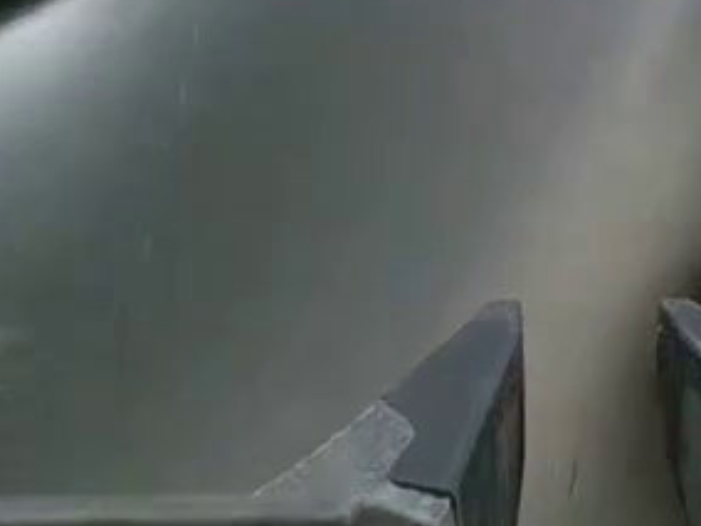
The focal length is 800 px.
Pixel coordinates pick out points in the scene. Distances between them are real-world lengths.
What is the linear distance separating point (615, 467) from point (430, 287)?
0.077m

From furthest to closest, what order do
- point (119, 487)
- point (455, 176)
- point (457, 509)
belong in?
point (455, 176), point (119, 487), point (457, 509)

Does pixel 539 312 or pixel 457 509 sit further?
pixel 539 312

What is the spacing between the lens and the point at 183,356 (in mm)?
231

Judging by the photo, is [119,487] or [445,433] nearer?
[445,433]

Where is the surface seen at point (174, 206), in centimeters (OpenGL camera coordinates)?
(-5.4, 1.9, -26.9)

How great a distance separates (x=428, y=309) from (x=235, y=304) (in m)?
0.055

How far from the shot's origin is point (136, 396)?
0.731ft

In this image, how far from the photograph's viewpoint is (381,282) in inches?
9.77

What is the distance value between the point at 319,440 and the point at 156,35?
0.192 metres

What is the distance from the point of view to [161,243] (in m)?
0.259

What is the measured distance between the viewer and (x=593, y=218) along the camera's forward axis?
0.871ft

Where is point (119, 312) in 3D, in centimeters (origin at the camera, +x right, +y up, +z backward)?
(-6.2, -1.3, -24.1)

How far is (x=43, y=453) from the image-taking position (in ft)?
0.696

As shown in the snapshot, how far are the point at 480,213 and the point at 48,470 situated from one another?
142 mm

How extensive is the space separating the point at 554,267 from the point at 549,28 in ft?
0.456

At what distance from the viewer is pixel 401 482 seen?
62mm

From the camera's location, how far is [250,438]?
214 millimetres

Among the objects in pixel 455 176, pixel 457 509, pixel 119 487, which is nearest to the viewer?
pixel 457 509

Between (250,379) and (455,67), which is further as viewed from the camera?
(455,67)

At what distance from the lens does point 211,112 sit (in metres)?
0.301

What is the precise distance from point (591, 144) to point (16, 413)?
0.661ft

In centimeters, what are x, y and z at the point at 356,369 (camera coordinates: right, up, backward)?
(0.3, -2.9, -22.7)
